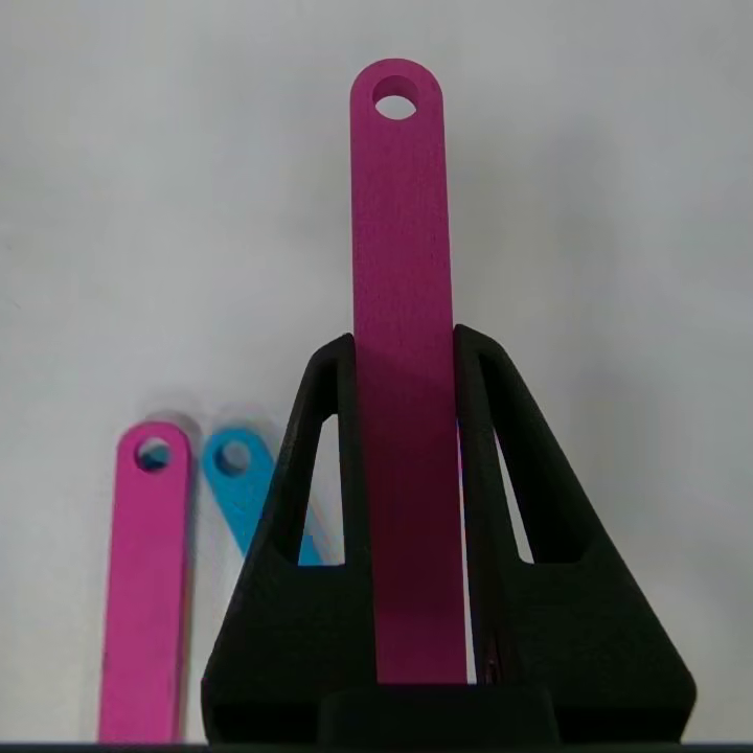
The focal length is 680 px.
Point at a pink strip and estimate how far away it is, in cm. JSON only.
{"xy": [149, 547], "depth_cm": 17.7}
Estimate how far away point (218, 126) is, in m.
0.20
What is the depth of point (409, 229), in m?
0.13
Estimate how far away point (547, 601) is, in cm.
7.9
